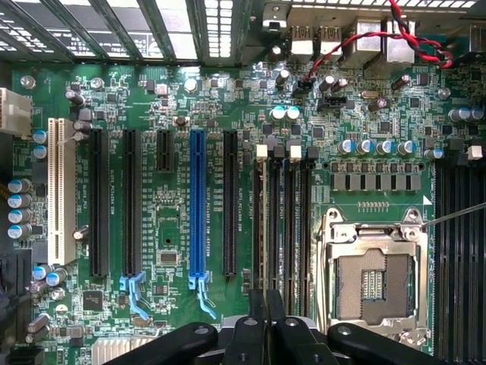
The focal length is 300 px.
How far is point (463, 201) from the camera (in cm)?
20.4
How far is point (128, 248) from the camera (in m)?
0.188
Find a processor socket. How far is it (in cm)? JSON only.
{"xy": [372, 283], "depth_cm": 20.0}
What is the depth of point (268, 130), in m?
0.197
